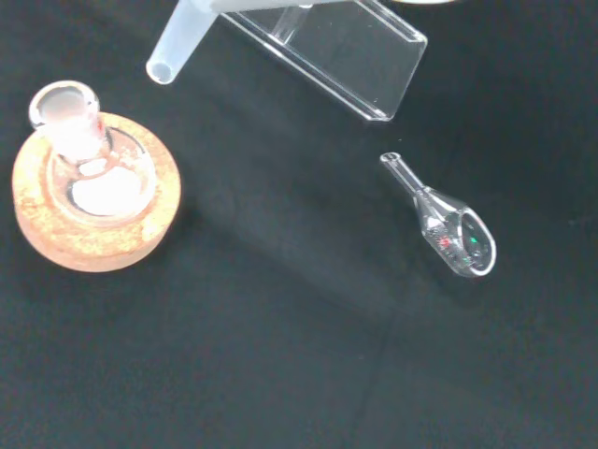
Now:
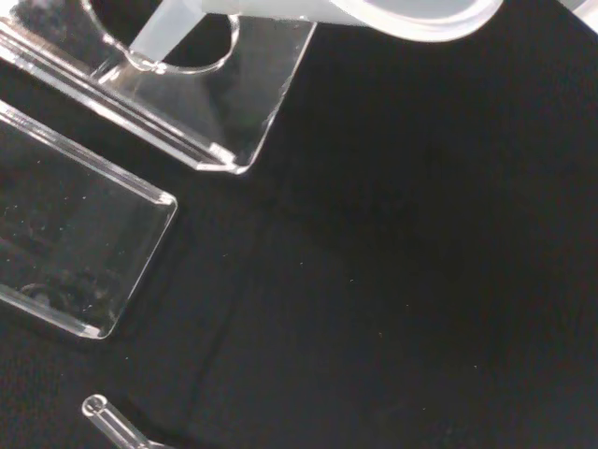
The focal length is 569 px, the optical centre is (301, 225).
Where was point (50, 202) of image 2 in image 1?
[347, 27]
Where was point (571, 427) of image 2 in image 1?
out of view
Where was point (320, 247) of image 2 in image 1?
[525, 92]
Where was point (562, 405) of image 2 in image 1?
out of view
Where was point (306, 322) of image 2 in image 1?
[518, 141]
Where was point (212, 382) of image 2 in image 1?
[458, 165]
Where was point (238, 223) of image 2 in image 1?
[466, 63]
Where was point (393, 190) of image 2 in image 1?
[577, 61]
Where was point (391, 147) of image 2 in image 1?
[573, 29]
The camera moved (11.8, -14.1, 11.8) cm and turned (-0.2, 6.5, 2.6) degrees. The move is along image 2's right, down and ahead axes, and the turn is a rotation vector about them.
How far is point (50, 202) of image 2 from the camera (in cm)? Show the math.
Same point in image 1: (347, 27)
Lens distortion: small
With the camera's turn undone = (347, 27) rotated by (0.2, -6.5, -2.6) degrees = (273, 25)
Shift in x = 273 − 50 = 223 px
Pixels from centre = 273 − 301 = -28 px
Depth = (focal length × move right − pixels from centre × move ahead) / shift = (569 × 11.8 − (-28) × 11.8) / 223 = (6714.2 − (-330.4)) / 223 = 7044.6 / 223 = 31.6 cm
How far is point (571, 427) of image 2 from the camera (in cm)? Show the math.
Same point in image 1: out of view, so can't triangulate
Depth ≈ 44.9 cm
